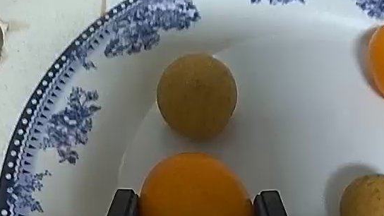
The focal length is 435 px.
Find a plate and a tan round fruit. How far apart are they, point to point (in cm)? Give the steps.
Plate: pixel (89, 108), depth: about 15.4 cm
Tan round fruit: pixel (196, 96), depth: about 14.0 cm
Difference across the image: about 3.9 cm
Depth difference = 15.4 - 14.0 = 1.4 cm
Straight-line distance = sqrt(difference across the image^2 + depth difference^2) = sqrt(3.9^2 + 1.4^2) = 4.1 cm
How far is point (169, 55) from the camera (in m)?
0.170
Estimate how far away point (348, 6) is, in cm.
18.3
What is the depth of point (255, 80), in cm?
16.7
